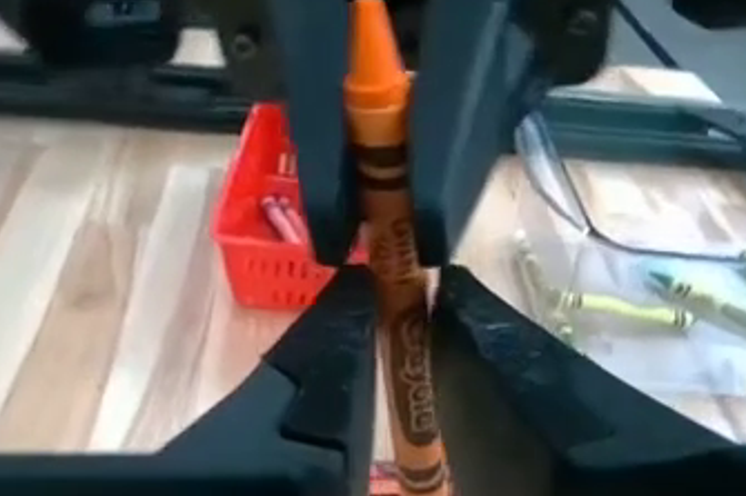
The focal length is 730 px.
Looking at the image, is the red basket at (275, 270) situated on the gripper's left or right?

Should be left.

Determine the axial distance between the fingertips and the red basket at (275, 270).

9.2in.

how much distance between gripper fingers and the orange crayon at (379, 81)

The fingertips are 1.5in from the orange crayon at (379, 81).

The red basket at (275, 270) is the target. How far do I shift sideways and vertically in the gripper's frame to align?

The alignment correction needed for the red basket at (275, 270) in the gripper's frame is 1.9in left and 4.5in down.

